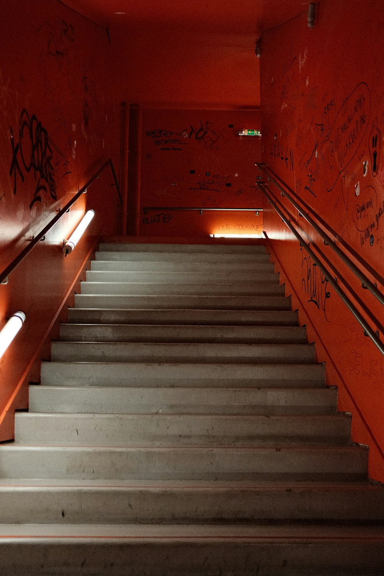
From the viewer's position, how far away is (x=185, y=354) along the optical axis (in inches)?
142

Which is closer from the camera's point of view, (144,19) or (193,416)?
(193,416)

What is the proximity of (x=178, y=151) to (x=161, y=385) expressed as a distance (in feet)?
17.9

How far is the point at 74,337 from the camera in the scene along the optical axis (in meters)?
3.87

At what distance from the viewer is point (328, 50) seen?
355cm

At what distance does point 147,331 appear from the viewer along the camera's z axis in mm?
3850

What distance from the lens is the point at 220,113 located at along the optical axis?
317 inches

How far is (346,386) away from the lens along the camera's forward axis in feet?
10.3

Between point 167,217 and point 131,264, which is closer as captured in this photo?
point 131,264

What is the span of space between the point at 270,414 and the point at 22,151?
223 cm

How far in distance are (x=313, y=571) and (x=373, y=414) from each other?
2.84 feet

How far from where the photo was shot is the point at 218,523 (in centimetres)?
255

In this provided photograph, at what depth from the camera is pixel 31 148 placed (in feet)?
10.7

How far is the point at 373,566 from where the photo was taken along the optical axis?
2305 millimetres

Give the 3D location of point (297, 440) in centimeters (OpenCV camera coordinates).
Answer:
(62, 90, 300)

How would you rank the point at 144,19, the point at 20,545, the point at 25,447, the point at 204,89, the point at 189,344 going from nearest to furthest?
the point at 20,545, the point at 25,447, the point at 189,344, the point at 144,19, the point at 204,89

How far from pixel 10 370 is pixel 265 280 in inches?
100

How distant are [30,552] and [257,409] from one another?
1517mm

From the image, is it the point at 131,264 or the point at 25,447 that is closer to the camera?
the point at 25,447

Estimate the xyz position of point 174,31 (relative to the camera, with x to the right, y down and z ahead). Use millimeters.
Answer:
(-186, -2737, 5398)

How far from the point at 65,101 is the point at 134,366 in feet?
7.11

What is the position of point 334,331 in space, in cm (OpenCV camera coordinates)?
(94, 29, 333)

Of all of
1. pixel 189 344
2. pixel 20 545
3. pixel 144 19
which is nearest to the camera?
pixel 20 545
